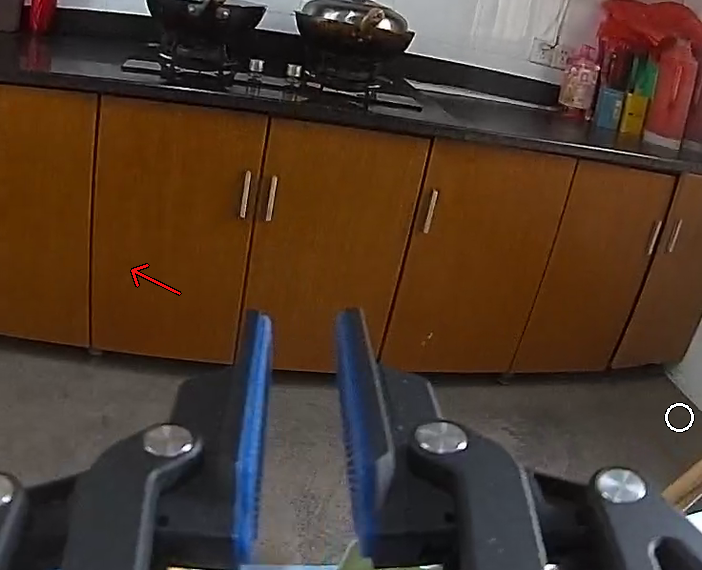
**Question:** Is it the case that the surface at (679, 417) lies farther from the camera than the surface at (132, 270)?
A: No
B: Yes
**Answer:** B: Yes

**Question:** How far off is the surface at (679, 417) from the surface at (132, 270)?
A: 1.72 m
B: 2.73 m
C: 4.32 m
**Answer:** A: 1.72 m

